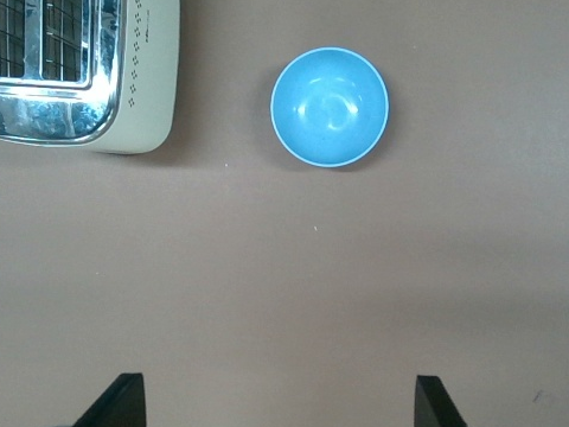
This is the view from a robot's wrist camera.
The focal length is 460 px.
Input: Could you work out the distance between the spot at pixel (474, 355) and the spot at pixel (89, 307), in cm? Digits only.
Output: 52.0
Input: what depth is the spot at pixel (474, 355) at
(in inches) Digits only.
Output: 23.2
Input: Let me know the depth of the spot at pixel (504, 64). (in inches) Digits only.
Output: 22.0
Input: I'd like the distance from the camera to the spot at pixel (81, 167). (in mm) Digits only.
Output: 613
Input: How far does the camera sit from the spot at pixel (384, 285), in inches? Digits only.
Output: 23.3
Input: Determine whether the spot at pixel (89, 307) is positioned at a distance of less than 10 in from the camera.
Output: no
